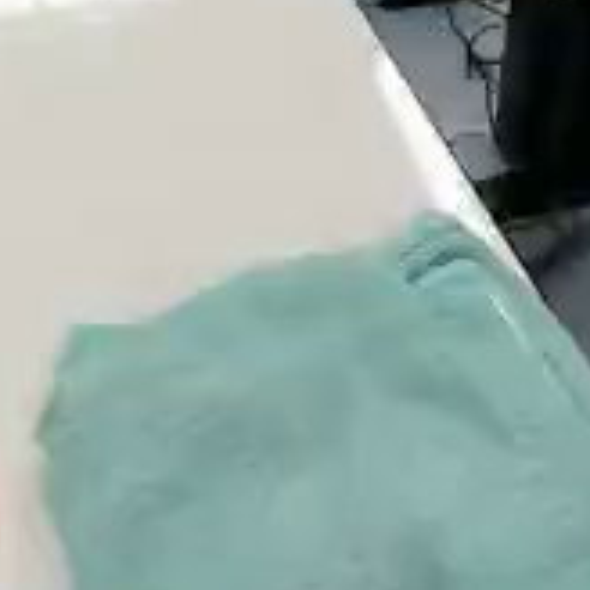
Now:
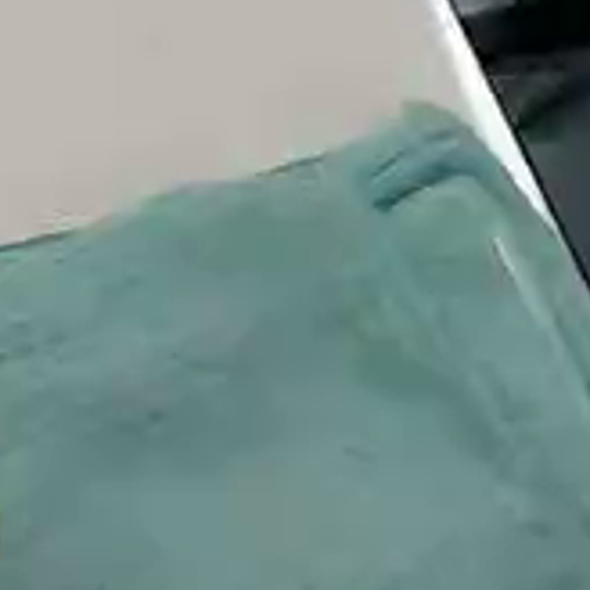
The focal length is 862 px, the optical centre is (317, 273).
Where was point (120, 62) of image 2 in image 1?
[192, 199]
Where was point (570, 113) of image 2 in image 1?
[567, 267]
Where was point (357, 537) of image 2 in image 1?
[404, 498]
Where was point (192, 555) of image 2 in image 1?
[282, 518]
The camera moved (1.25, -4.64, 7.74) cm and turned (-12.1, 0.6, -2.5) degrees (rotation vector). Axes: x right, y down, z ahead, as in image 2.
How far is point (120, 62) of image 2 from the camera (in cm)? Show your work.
In image 1: (192, 199)
Lens distortion: small
Without the rotation = (192, 199) rotated by (12.1, -0.6, 2.5) degrees = (185, 3)
Shift in x = 185 - 120 = 65 px
Pixels from centre = 185 - 317 = -132 px
Depth = (focal length * move right - pixels from centre * move ahead) / shift = (862 * 1.25 - (-132) * 7.74) / 65 = (1077.5 - (-1021.68)) / 65 = 2099.18 / 65 = 32.3 cm
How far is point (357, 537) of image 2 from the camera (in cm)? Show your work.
In image 1: (404, 498)
Lens distortion: small
Without the rotation = (404, 498) rotated by (12.1, -0.6, 2.5) degrees = (387, 314)
Shift in y = 314 - 537 = -223 px
Pixels from centre = 314 - 273 = 41 px
Depth = (focal length * move down - pixels from centre * move ahead) / shift = (862 * (-4.64) - 41 * 7.74) / (-223) = (-3999.68 - 317.34) / (-223) = -4317.02 / (-223) = 19.4 cm
